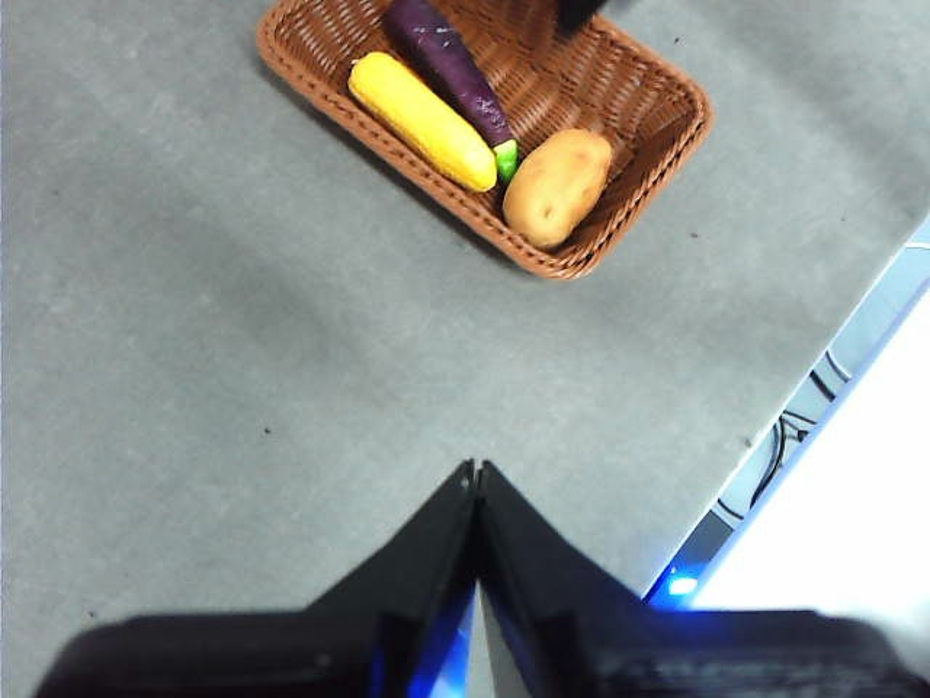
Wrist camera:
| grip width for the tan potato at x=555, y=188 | 6.0 cm |
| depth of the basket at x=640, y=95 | 49.8 cm |
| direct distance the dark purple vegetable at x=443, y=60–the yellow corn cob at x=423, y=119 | 5.3 cm |
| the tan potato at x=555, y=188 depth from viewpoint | 45.8 cm |
